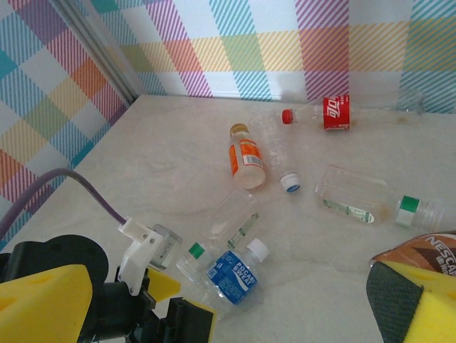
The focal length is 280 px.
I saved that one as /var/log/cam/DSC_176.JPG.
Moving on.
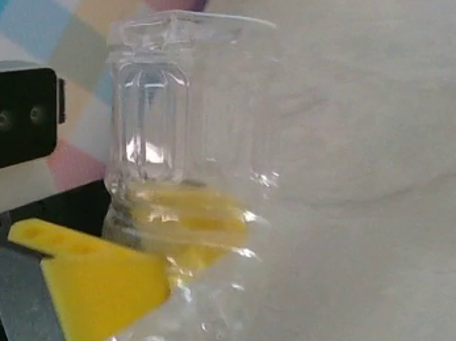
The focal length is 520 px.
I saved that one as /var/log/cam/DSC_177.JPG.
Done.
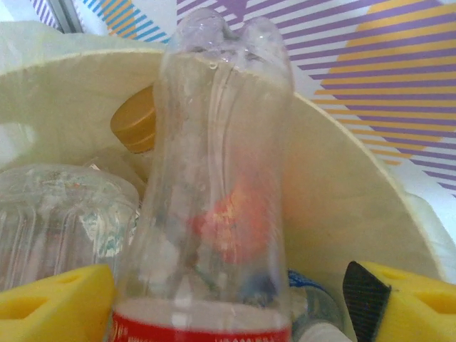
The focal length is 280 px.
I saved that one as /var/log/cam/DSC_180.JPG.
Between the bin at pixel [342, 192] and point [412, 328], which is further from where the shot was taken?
The bin at pixel [342, 192]

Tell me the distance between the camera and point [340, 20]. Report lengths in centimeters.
Around 18.2 cm

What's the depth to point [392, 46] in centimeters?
Around 16.9 cm

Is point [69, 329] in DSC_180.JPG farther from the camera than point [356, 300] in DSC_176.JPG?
Nope

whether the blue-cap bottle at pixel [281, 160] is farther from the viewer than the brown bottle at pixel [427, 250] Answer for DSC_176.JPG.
Yep

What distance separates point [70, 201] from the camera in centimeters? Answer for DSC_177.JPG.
Around 23.3 cm

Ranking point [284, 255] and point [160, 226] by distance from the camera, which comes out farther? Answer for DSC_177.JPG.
Point [284, 255]

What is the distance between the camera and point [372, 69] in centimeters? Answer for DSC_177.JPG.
Around 53.5 cm

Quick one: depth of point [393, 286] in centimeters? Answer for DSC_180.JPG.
Around 7.1 cm

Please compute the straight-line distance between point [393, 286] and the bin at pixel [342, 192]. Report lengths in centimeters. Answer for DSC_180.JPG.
Around 9.2 cm

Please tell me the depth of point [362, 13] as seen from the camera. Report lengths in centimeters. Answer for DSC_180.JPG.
Around 17.0 cm

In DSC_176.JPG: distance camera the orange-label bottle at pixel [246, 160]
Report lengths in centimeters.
Around 49.5 cm

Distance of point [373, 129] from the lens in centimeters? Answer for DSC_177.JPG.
Around 50.0 cm

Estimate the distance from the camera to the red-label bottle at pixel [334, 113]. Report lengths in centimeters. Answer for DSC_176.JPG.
Around 51.0 cm

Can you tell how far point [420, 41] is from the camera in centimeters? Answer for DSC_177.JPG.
Around 51.0 cm

